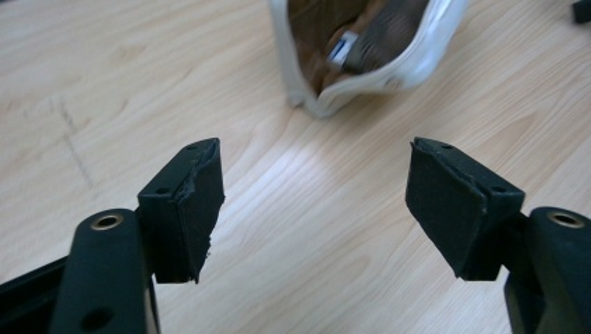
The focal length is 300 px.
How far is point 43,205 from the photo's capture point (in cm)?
20.9

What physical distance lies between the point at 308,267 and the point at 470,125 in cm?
17.6

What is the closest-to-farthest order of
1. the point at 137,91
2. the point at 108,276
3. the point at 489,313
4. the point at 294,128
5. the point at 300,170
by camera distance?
1. the point at 108,276
2. the point at 489,313
3. the point at 300,170
4. the point at 294,128
5. the point at 137,91

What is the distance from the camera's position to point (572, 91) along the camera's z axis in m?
0.27

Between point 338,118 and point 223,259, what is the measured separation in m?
0.14

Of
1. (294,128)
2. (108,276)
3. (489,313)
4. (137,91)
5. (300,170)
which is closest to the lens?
(108,276)

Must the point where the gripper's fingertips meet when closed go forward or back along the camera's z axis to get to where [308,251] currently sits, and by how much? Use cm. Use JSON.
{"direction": "forward", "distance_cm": 8.1}

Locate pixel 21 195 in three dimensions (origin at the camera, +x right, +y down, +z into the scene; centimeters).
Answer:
(-19.5, 2.0, 21.4)

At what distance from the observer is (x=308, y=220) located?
8.00 inches

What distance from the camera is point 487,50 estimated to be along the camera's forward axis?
29.9cm

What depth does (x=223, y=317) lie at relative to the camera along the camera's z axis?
0.564ft

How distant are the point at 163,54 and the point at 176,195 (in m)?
0.27

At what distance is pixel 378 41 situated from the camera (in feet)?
0.70

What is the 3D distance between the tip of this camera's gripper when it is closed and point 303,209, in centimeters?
10.0

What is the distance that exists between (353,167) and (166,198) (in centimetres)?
17.1

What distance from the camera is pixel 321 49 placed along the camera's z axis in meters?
0.27

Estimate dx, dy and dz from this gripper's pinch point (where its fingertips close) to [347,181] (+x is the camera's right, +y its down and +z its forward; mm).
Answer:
(28, 8, 107)

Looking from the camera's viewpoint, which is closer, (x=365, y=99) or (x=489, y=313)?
(x=489, y=313)

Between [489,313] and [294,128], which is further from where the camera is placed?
[294,128]

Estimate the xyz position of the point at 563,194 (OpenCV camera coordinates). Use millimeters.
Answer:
(190, 19, 213)

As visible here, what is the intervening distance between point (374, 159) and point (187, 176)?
0.17m

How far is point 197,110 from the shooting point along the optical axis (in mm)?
256

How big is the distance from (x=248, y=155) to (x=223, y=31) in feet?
0.53

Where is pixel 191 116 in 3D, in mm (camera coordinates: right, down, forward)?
(-87, -43, 253)

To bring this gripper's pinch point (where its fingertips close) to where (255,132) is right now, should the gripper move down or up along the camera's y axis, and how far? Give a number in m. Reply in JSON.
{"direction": "up", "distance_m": 0.030}

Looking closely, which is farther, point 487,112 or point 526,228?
point 487,112

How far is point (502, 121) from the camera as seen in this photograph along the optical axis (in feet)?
0.82
